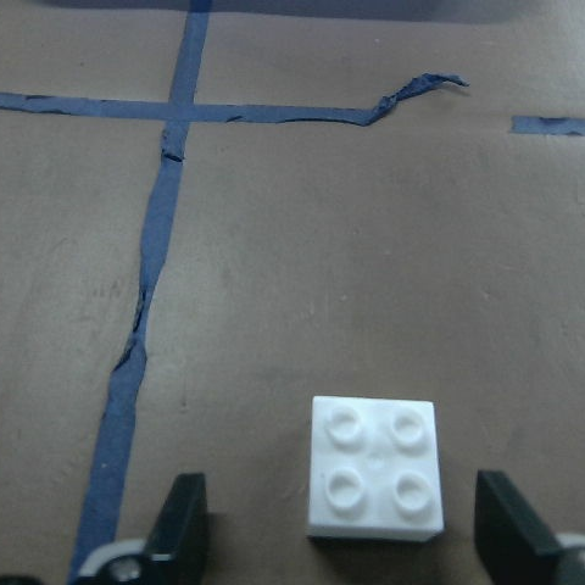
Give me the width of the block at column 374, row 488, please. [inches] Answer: 1.2 in
